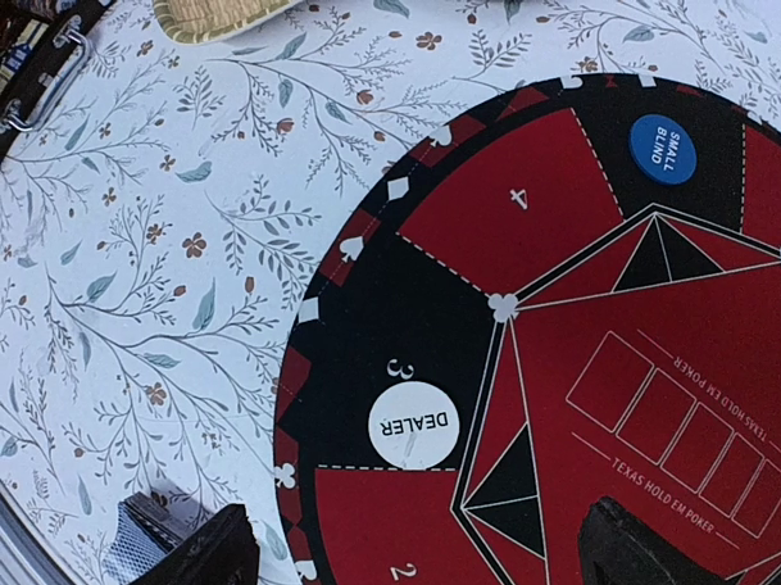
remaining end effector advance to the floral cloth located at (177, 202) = 193 mm
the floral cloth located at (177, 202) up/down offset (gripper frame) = Up by 41 mm
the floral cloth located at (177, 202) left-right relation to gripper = Left
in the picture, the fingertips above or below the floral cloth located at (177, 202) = Below
